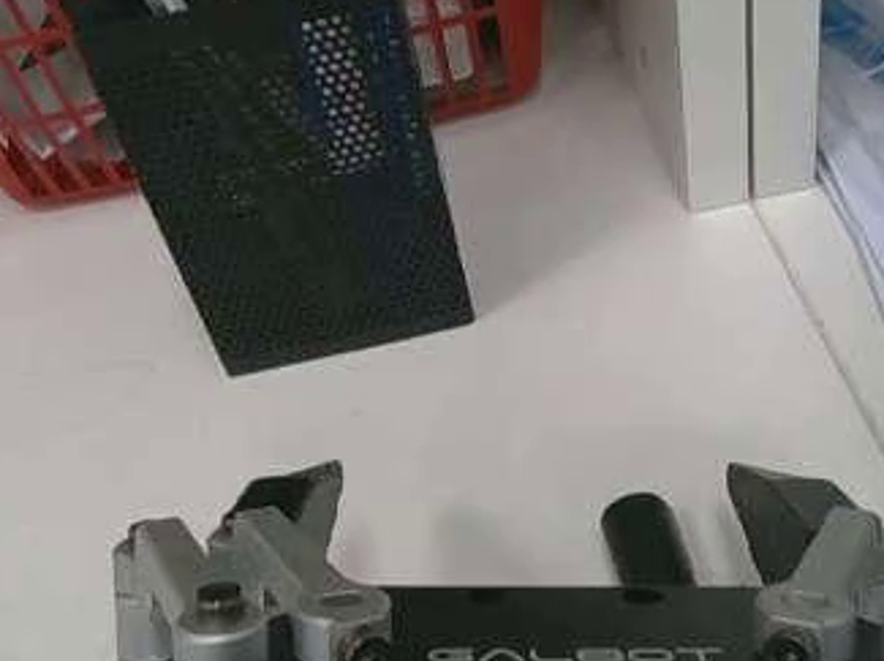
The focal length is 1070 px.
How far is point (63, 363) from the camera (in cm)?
31.6
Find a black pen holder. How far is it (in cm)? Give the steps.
Position in the image: (265, 107)
Opposite edges: (128, 157), (420, 90)
Size in pixels = √((420 - 128)² + (157 - 90)²) = 300 px
Actual size ≈ 7.1 cm
Depth = focal length · actual size / size in pixels = 1070 · 7.1 / 300 = 25.3 cm
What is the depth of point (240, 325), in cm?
28.8
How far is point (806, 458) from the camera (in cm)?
24.8
